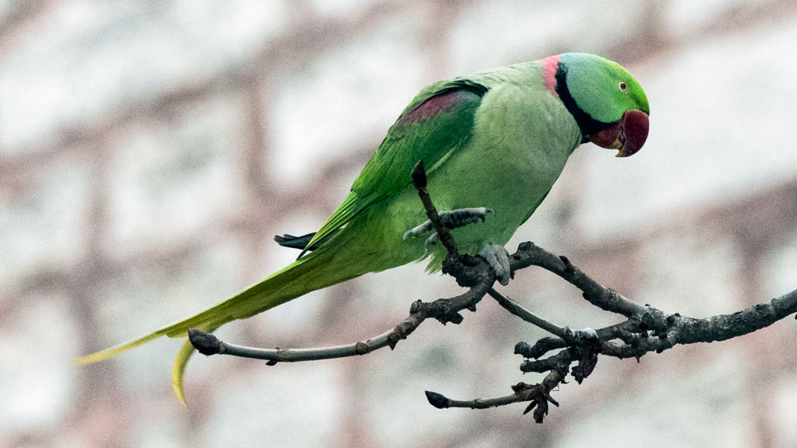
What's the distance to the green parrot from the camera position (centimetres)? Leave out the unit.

88.6

